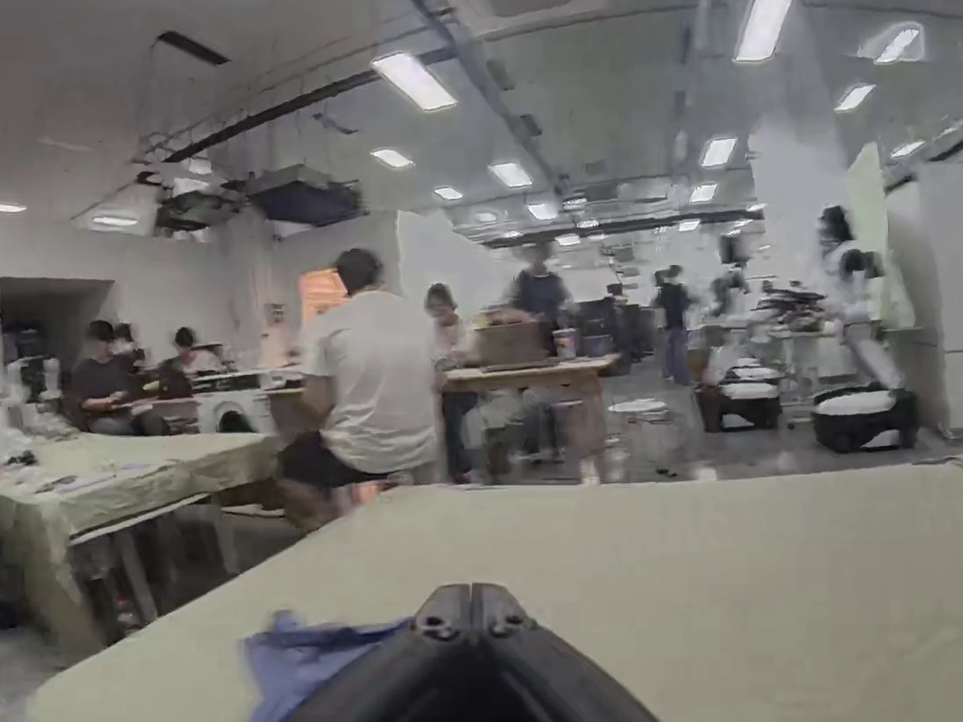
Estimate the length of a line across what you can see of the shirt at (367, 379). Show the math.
Actual span ≈ 64.4 cm
Edges: (365, 291), (370, 472)
Span in the image = √((370 − 365)² + (472 − 291)²) = 181 px
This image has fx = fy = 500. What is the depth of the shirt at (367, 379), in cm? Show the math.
Depth = focal length × actual span ÷ span in the image = 500 × 64.4 ÷ 181 = 177.9 cm
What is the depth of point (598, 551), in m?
0.885
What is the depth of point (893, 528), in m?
0.689
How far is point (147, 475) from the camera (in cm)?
146.5
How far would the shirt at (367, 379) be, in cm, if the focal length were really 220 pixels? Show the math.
Depth = focal length × actual span ÷ span in the image = 220 × 64.4 ÷ 181 = 78.3 cm
